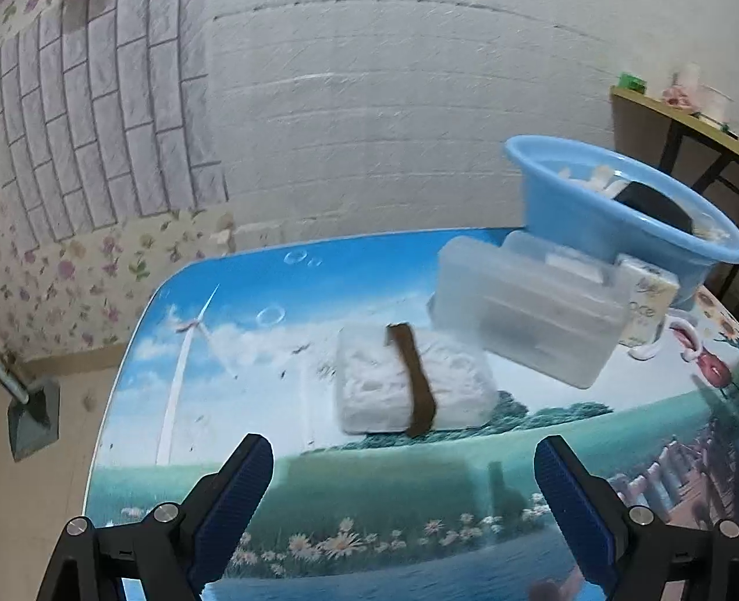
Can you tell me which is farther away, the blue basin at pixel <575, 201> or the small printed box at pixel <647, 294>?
The blue basin
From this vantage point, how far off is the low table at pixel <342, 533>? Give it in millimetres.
About 131 millimetres
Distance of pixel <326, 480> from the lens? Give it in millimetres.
About 153 millimetres
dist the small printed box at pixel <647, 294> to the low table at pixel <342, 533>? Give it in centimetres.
About 23.0 centimetres
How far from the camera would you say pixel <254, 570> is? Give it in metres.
About 0.117 metres
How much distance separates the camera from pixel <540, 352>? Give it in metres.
About 0.189 metres
